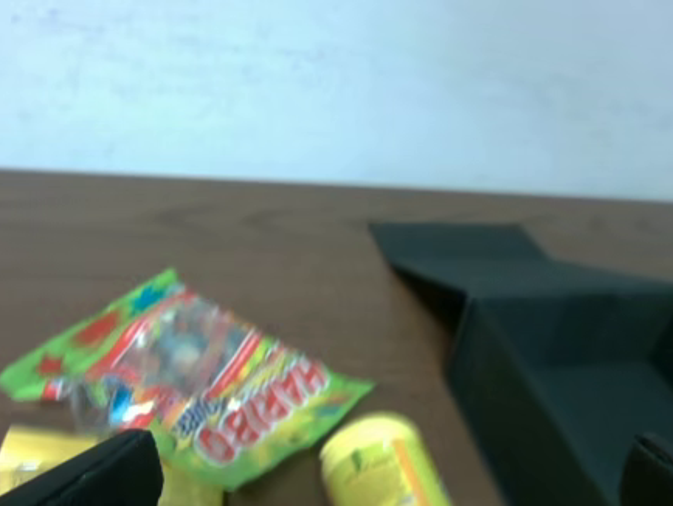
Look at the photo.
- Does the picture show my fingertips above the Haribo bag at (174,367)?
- No.
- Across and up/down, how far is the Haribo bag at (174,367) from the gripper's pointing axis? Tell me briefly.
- Shift 5.3 in to the left and 4.6 in down.
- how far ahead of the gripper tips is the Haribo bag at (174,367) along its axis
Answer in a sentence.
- The approach depth from the fingertips to the Haribo bag at (174,367) is about 7.5 in.
